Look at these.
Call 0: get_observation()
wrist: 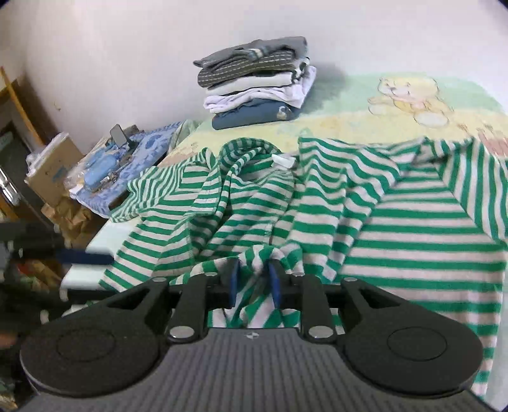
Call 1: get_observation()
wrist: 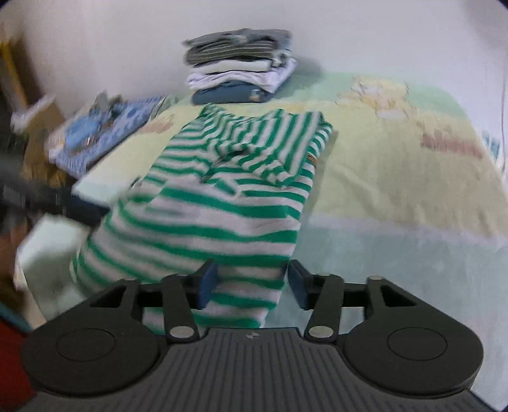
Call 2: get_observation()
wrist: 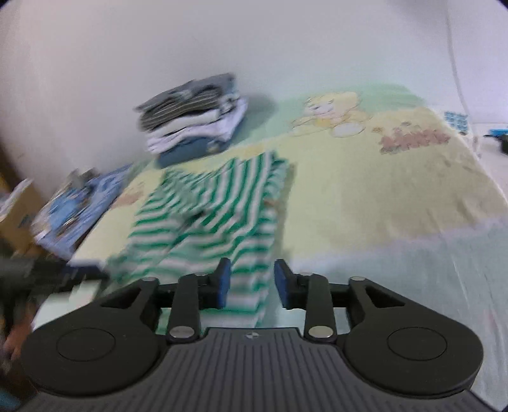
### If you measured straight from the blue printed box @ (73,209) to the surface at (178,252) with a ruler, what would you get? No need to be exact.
753 mm

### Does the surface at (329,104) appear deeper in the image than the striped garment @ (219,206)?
Yes

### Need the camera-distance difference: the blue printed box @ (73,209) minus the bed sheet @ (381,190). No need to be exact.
466 mm

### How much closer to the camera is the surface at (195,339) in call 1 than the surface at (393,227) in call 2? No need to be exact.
153 mm

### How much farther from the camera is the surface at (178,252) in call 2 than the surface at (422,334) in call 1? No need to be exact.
218 mm

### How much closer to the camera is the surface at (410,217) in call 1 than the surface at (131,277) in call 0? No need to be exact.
75 mm

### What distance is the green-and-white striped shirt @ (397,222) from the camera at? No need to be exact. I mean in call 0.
195 mm

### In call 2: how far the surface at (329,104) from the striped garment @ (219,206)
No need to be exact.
400 mm

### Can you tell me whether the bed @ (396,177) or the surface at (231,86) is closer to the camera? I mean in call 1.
The bed @ (396,177)

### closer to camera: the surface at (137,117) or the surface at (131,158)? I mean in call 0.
The surface at (131,158)

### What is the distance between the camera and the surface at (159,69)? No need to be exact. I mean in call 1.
793 mm

